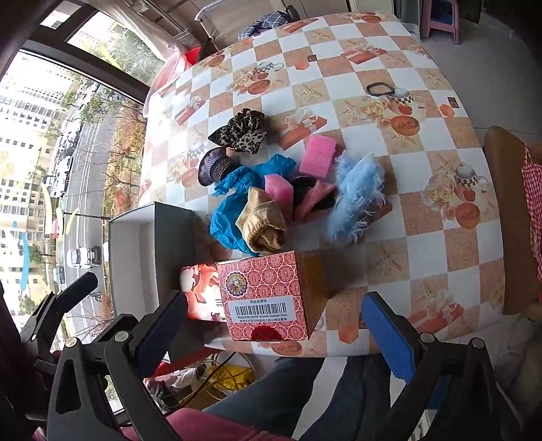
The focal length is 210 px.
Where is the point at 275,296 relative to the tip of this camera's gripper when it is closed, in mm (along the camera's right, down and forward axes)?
(1, 16, 36)

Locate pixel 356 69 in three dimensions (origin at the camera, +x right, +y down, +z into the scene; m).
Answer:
(0.160, -0.312, 0.288)

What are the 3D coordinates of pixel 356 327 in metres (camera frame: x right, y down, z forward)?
(0.123, 0.141, 0.268)

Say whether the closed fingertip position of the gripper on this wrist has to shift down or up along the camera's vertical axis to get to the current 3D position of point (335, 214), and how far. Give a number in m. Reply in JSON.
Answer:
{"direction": "up", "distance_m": 0.059}

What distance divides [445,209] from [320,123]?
245 mm

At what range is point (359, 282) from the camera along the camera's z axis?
276mm

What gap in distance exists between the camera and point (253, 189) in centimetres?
24.3

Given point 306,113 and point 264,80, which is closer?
point 306,113

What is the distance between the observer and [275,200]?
244 millimetres

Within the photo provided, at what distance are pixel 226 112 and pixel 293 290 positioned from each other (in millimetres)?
396

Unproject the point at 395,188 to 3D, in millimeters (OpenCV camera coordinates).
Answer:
(179, -64, 264)

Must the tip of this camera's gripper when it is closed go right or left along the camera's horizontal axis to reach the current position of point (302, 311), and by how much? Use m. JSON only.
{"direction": "right", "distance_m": 0.022}

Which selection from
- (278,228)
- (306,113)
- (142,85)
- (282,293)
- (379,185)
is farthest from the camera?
(142,85)

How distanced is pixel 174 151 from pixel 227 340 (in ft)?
1.415

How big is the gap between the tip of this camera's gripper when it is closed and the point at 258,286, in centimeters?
4.5

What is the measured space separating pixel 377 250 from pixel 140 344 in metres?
0.290

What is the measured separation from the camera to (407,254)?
0.252 m

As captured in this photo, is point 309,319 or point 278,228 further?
point 278,228

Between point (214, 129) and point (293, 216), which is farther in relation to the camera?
point (214, 129)

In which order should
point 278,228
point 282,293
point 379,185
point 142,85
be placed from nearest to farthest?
point 282,293 < point 278,228 < point 379,185 < point 142,85

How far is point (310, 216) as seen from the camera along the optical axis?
264mm

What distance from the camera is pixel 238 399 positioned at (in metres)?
0.313

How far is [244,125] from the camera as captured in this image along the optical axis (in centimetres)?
32.1

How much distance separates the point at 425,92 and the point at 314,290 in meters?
0.389

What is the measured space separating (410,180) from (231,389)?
112.8 cm

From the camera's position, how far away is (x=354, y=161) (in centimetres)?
26.9

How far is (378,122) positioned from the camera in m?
0.275
